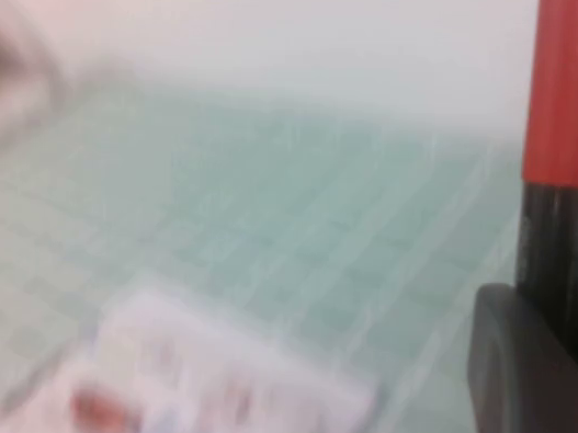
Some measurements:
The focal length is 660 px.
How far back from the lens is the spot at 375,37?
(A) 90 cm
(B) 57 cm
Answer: (B)
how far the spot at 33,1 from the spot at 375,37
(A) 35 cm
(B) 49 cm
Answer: (B)
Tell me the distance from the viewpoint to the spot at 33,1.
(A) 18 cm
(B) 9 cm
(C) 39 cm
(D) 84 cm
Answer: (D)
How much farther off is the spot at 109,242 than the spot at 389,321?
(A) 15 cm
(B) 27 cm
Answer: (A)
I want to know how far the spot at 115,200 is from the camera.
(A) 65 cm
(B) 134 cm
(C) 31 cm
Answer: (A)
